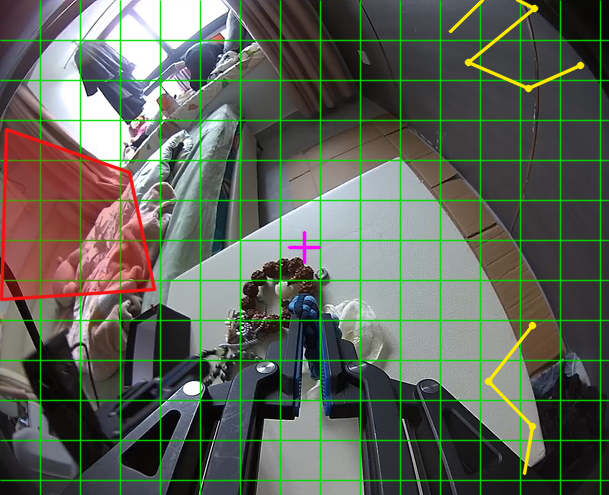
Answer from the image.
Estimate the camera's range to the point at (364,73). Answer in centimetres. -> 98.7 cm
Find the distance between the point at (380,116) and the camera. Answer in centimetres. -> 110.2 cm
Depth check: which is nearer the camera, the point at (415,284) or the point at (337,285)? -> The point at (415,284)
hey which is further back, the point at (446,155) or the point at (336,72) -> The point at (336,72)
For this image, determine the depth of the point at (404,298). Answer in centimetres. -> 18.7 cm
